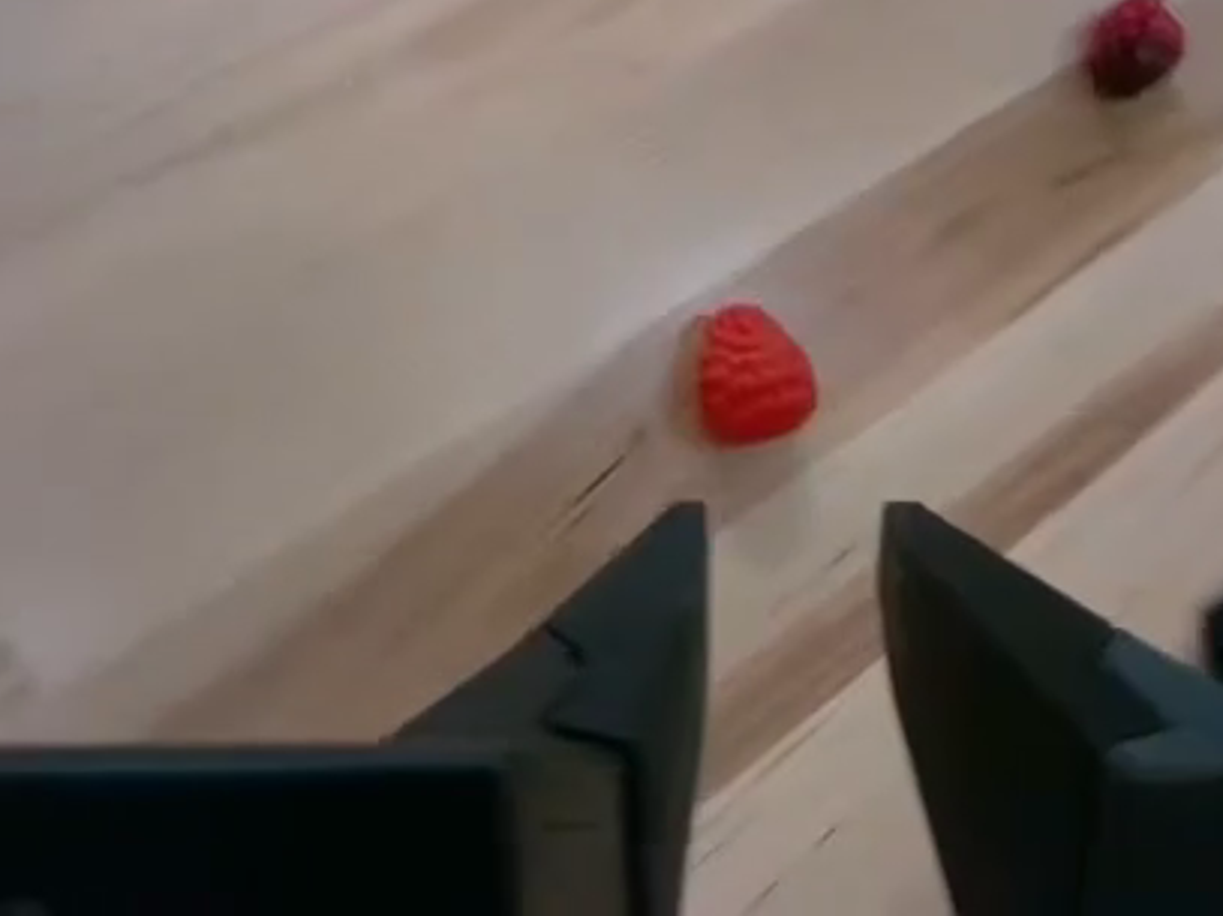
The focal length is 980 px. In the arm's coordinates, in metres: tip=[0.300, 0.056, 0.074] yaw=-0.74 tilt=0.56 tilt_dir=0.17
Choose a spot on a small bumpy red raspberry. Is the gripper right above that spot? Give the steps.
Small bumpy red raspberry: at (758, 394)
Spot straight below the gripper: (606, 517)
Gap right in the image ≈ 0.024 m
Gap up in the image ≈ 0.024 m
Image right, in the arm's axes = (cos(yaw), sin(yaw)) = (cos(-0.74), sin(-0.74)) = (0.738, -0.674)
Image up, in the arm's axes = (-sin(yaw), cos(yaw)) = (0.674, 0.738)
Move = gap right · image right + gap up · image up = 0.024 · (0.738, -0.674) + 0.024 · (0.674, 0.738) = (0.034, 0.002) m
New position = tip + move = (0.300, 0.056) + (0.034, 0.002) = (0.334, 0.058) m
Distance to move = √(0.034² + 0.002²) = 0.034 m
Lined up (within 0.02 m)? 0.034 ≥ 0.02, so no
